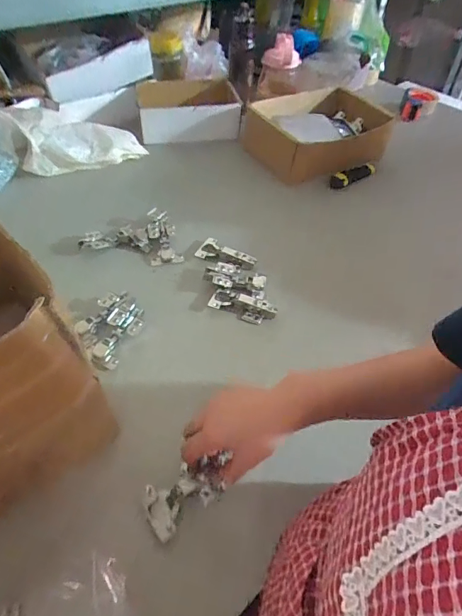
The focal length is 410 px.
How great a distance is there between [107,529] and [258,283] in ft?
1.40

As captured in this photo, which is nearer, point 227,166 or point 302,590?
point 302,590

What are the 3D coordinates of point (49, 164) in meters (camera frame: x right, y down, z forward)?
(-0.400, -0.316, 0.907)

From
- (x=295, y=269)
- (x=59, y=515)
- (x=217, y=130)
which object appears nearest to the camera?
(x=59, y=515)

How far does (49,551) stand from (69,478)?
0.07m

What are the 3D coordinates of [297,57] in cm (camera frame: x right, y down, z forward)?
(18.7, -70.9, 116.3)

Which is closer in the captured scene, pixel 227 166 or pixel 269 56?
pixel 227 166

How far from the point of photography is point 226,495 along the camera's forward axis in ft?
1.59

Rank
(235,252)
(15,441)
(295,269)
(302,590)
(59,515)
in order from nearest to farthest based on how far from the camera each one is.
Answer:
(302,590), (15,441), (59,515), (235,252), (295,269)

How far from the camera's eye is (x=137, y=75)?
3.698ft

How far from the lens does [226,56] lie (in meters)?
1.34

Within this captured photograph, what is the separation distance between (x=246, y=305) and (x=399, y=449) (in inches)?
17.10

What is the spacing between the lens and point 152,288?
0.72m

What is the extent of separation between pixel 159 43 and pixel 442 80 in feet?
5.66

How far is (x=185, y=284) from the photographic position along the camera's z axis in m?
0.72

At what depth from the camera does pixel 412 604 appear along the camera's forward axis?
7.14 inches

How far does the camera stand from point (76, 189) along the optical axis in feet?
3.02

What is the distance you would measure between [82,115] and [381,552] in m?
1.18

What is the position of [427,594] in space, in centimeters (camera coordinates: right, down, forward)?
(8.4, 12.2, 17.7)

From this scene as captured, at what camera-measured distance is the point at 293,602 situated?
319 mm

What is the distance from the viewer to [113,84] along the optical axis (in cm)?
107.3

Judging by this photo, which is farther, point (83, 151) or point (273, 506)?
point (83, 151)
